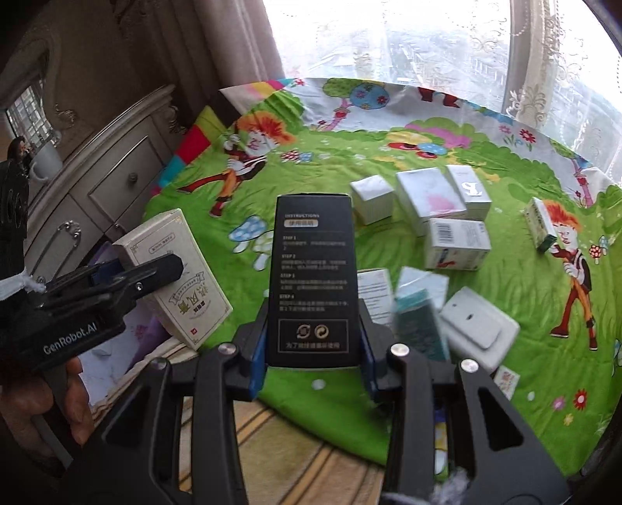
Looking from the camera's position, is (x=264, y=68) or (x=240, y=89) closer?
(x=240, y=89)

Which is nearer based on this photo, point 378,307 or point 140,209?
point 378,307

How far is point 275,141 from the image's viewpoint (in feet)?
1.52

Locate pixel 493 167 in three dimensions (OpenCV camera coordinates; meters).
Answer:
(0.326, -0.137, 0.332)

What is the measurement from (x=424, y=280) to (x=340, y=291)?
13.0 centimetres

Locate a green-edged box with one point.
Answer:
[540, 221]

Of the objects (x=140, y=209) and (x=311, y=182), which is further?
(x=140, y=209)

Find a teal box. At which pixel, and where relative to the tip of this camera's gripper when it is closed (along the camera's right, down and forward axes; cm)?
(420,322), offset (7.7, 2.3, 2.8)

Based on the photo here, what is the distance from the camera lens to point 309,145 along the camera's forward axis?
439 millimetres

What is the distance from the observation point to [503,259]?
228 millimetres

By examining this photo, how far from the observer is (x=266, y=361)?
0.279ft

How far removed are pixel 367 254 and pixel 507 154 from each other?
38.5cm

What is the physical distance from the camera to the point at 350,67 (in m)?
0.50

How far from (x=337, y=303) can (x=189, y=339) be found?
0.13m

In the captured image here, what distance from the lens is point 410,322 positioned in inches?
6.30

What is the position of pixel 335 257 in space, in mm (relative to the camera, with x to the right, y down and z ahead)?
(9, 7, 104)

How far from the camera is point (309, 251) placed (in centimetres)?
10.5

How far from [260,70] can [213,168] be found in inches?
11.47

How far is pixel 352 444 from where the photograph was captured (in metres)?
0.15
